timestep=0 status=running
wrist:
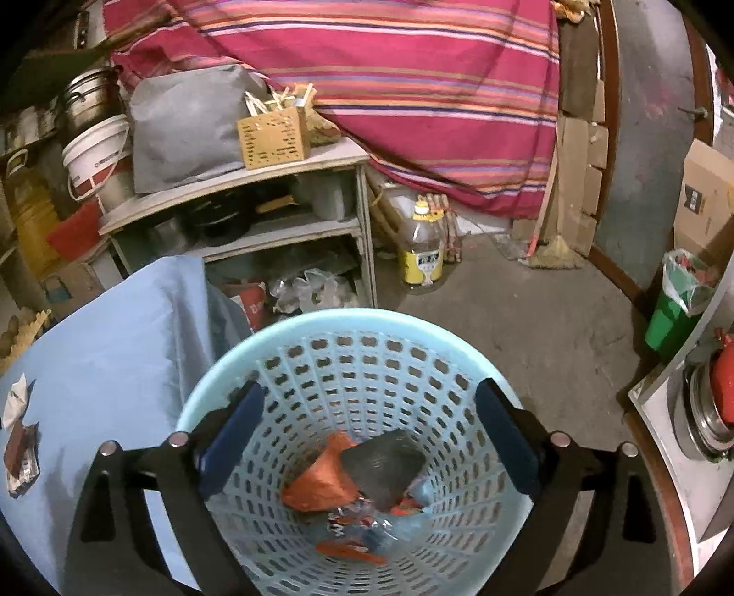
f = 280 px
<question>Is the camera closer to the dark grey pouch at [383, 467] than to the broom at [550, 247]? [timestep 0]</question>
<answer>yes</answer>
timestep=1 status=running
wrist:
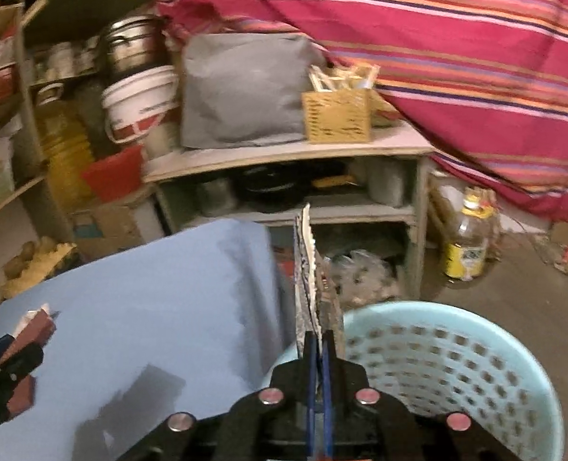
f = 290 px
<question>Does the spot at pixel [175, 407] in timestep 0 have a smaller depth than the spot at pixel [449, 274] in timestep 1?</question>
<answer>yes</answer>
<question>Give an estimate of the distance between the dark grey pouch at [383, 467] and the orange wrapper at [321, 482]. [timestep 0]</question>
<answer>7.1 cm</answer>
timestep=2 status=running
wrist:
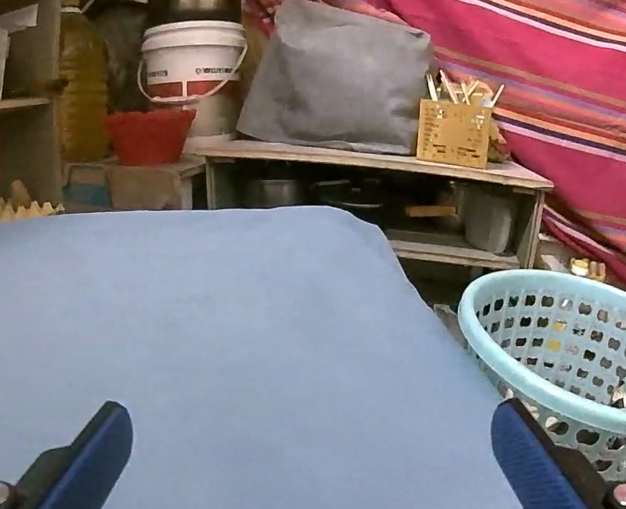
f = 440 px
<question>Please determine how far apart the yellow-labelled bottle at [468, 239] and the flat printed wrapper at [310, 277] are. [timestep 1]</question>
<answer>90.7 cm</answer>
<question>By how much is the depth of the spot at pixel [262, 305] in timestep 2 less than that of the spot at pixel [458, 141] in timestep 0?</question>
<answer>52.3 cm</answer>
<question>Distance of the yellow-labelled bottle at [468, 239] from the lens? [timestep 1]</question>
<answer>82.4 cm</answer>
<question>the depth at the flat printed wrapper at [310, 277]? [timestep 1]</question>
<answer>13.2 cm</answer>
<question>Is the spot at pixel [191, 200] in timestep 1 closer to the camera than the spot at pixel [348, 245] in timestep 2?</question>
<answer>no</answer>
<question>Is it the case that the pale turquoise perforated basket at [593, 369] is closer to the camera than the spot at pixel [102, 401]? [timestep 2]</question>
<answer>no</answer>
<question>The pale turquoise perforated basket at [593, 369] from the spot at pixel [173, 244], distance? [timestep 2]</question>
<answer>50.3 cm</answer>
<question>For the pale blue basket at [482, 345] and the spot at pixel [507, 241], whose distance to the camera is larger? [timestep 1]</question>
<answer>the spot at pixel [507, 241]</answer>
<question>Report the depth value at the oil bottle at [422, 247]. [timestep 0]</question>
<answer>92.8 cm</answer>
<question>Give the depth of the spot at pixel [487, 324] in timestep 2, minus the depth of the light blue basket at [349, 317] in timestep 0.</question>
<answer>15.6 cm</answer>
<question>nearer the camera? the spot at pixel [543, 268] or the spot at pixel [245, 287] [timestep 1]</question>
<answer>the spot at pixel [245, 287]</answer>
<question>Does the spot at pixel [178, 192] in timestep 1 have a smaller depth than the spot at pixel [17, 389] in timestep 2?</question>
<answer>no</answer>
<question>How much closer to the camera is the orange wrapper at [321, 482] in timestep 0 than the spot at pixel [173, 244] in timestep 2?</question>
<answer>24.8 cm</answer>
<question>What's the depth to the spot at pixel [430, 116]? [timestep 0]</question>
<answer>81.3 cm</answer>
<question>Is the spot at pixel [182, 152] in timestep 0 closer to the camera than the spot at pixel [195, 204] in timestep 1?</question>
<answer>yes</answer>
